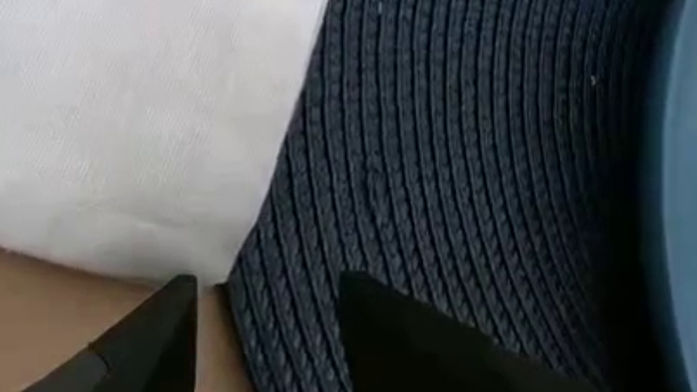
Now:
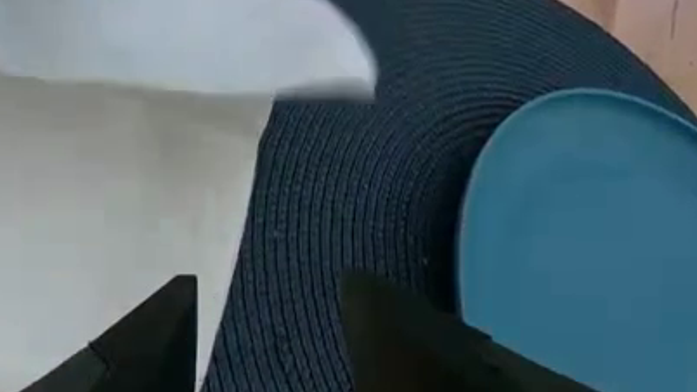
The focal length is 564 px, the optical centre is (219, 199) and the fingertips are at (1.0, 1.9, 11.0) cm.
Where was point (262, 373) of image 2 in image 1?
[342, 223]
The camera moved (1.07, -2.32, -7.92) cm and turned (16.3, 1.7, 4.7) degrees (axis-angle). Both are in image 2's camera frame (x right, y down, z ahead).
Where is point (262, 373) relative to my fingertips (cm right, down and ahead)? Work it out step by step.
In image 1: (342, 223)
Lens distortion: small
Corrected for the turn = (342, 223) rotated by (-16.3, -1.7, -4.7) degrees = (339, 379)
Parallax in x = 339 - 262 = 77 px
Pixels from centre = 339 - 219 = 120 px
Depth = (focal length * move right - pixels from centre * move ahead) / parallax = (564 * 1.07 - 120 * (-7.92)) / 77 = (603.48 - (-950.4)) / 77 = 1553.88 / 77 = 20.2 cm
Right of the camera = (x - centre x) * depth / focal length = (262 - 219) * 20.2 / 564 = 1.5 cm
Down from the camera = (y - centre y) * depth / focal length = (373 - 199) * 20.2 / 564 = 6.2 cm
From the fingertips = (right, down, depth) - fingertips = (1.5, 6.2, 20.2) - (1.0, 1.9, 11.0) = (0.5, 4.3, 9.2) cm
If I closed now, would that point be between the fingertips? no
